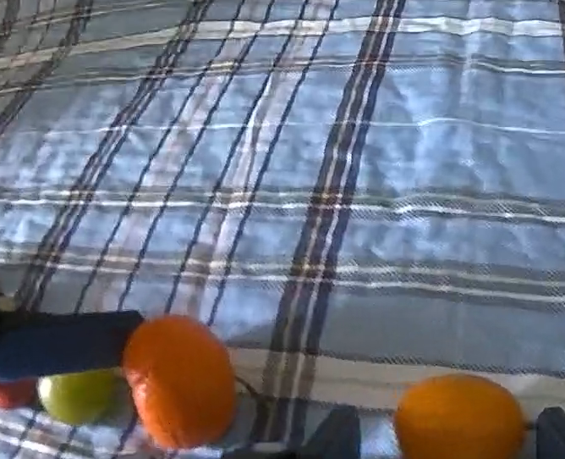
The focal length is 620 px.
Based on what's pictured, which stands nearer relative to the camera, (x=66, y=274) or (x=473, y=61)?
(x=66, y=274)

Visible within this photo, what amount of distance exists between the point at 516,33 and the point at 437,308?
0.182 metres

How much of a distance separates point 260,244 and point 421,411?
0.393 ft

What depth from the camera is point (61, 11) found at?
44.3cm

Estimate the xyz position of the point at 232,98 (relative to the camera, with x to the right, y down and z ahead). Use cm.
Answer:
(-2.7, -6.5, 31.4)

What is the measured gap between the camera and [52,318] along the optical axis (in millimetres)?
171

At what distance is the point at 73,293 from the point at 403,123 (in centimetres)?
15.7

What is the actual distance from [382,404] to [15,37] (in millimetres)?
420

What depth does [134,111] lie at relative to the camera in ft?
1.080

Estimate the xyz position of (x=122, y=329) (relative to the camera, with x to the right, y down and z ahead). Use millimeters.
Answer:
(-50, 29, 186)

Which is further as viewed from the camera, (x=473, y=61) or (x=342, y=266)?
(x=473, y=61)

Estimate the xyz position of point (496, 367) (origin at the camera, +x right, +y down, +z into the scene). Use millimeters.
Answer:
(63, 42, 177)

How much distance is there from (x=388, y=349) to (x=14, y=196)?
21.6cm

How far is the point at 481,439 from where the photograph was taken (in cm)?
12.3

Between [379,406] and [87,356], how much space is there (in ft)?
0.288

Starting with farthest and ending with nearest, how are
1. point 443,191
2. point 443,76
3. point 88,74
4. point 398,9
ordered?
point 88,74
point 398,9
point 443,76
point 443,191

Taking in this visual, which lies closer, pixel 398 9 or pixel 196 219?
pixel 196 219

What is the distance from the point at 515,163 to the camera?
235 millimetres

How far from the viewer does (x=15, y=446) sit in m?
0.198

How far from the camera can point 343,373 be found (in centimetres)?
19.1

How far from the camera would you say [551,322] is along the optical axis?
7.18 inches

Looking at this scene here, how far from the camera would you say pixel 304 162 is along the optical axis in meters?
0.264

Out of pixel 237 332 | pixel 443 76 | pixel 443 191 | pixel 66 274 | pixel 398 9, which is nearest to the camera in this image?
pixel 237 332
